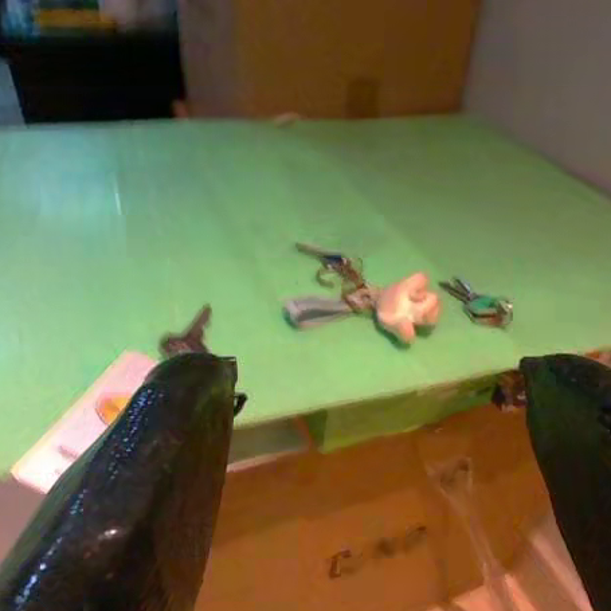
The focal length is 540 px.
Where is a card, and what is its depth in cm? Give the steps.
Location: (93, 418)
Edges: (23, 484), (148, 356)
Apparent size = √((148 - 23)² + (484 - 356)²) = 179 px
Physical size ≈ 8.9 cm
Distance = focal length × physical size / apparent size = 540 × 8.9 / 179 = 26.8 cm
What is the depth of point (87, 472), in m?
0.062
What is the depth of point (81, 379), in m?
0.284
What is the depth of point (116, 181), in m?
0.483
